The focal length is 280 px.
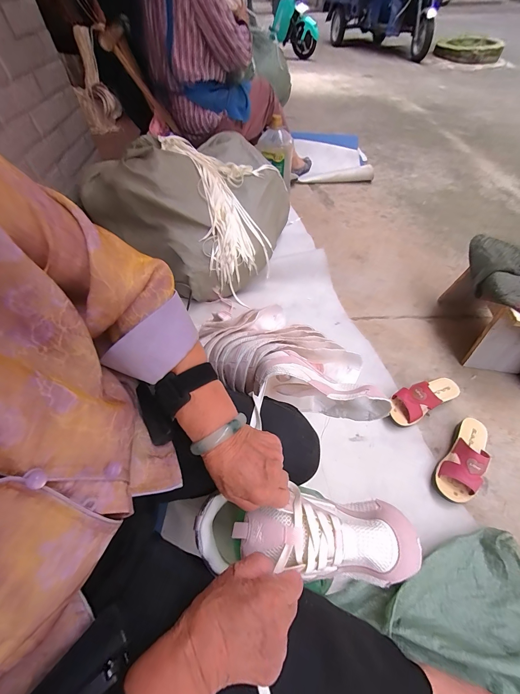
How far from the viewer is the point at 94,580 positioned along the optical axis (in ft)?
0.81

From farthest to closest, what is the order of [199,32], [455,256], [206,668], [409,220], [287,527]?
[409,220] → [455,256] → [199,32] → [287,527] → [206,668]

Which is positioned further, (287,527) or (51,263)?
(287,527)

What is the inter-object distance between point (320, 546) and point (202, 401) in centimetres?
19.7

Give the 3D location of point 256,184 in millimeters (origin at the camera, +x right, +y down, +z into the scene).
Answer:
(-12, -582, 1017)

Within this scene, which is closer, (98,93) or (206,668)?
(206,668)

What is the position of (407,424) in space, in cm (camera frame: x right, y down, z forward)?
(38.2, 20.0, 73.5)

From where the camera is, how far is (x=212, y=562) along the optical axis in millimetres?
312

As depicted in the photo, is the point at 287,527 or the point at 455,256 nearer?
the point at 287,527

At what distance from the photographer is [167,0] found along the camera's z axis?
2.925ft

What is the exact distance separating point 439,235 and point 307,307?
770mm

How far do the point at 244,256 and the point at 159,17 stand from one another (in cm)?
83.5

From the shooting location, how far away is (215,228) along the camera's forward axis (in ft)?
2.96

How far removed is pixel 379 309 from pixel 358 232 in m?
0.50

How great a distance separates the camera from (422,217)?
1.39m

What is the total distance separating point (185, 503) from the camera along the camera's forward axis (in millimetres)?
593

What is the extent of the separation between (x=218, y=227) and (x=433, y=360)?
0.79m

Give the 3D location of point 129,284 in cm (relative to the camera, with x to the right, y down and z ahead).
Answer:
(-12.0, -5.7, 26.0)

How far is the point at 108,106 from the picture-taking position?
1.99 metres

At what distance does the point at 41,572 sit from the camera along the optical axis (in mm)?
175

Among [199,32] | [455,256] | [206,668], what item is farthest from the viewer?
[455,256]

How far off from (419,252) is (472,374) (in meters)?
0.60

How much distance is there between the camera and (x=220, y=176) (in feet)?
3.15
